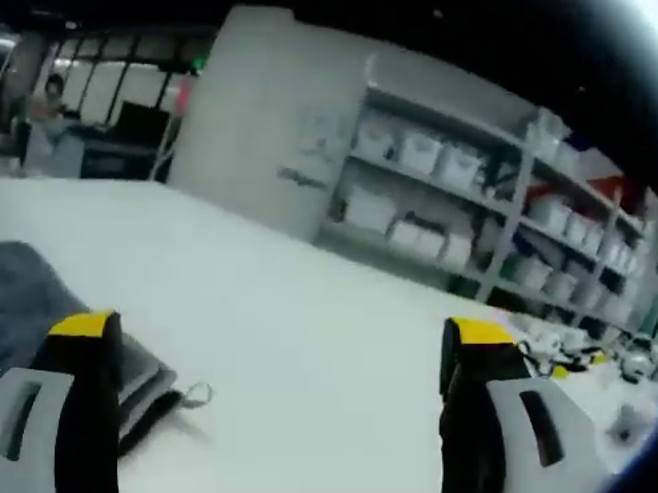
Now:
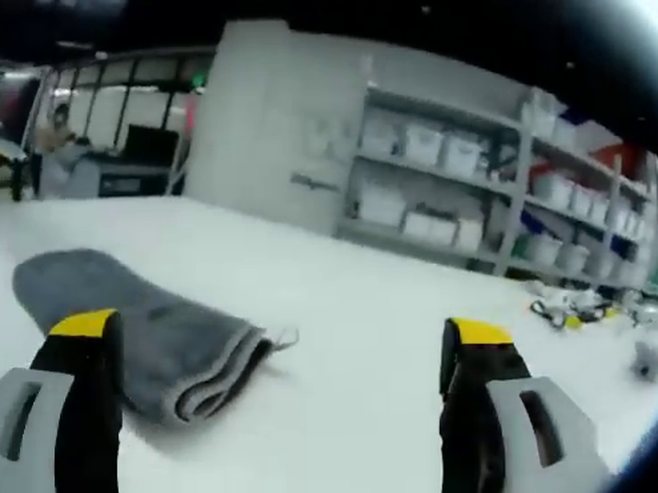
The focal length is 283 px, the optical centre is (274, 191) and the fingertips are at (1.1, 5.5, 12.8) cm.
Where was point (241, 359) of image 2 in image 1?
[138, 409]
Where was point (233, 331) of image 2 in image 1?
[140, 371]
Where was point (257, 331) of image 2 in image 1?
[166, 376]
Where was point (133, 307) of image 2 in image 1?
[48, 314]
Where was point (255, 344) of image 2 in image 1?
[157, 395]
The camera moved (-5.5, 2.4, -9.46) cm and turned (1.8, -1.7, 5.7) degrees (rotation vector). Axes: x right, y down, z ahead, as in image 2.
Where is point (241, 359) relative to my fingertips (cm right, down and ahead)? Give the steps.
Match in image 1: (138, 409)
Lens distortion: too large to triangulate
Depth by eye ≈ 24.0 cm
Right of the camera ≈ -3.2 cm
Down from the camera ≈ 16.4 cm
From the fingertips = (right, down, depth) - fingertips = (-3.2, 16.4, 24.0) - (1.1, 5.5, 12.8) = (-4.3, 10.9, 11.2) cm
Between the fingers? no
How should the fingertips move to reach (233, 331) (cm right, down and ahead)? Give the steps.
Match in image 1: (140, 371)
Lens distortion: too large to triangulate
Depth by eye ≈ 27.7 cm
Right of the camera ≈ -4.4 cm
Down from the camera ≈ 15.1 cm
From the fingertips = (right, down, depth) - fingertips = (-4.4, 15.1, 27.7) - (1.1, 5.5, 12.8) = (-5.5, 9.6, 14.9) cm
Between the fingers? no
